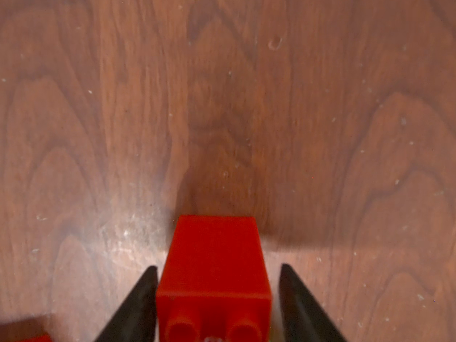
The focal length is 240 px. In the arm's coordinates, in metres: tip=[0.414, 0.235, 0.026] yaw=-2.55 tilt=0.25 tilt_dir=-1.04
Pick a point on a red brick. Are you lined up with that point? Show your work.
Red brick: pixel (213, 240)
Where the gripper would land: (221, 280)
Offset right in the picture ≈ -0.004 m
Offset up in the picture ≈ 0.017 m
Picture right, in the arm's axes = (cos(yaw), sin(yaw)) = (cos(-2.55), sin(-2.55)) = (-0.830, -0.558)
Picture up, in the arm's axes = (-sin(yaw), cos(yaw)) = (0.558, -0.830)
Move = offset right · picture right + offset up · picture up = -0.004 · (-0.830, -0.558) + 0.017 · (0.558, -0.830) = (0.013, -0.012) m
Goal = tip + move = (0.414, 0.235) + (0.013, -0.012) = (0.427, 0.223) m
Length of the move = √(0.013² + (-0.012)²) = 0.018 m
Lined up (within 0.02 m)? 0.018 < 0.02, so yes
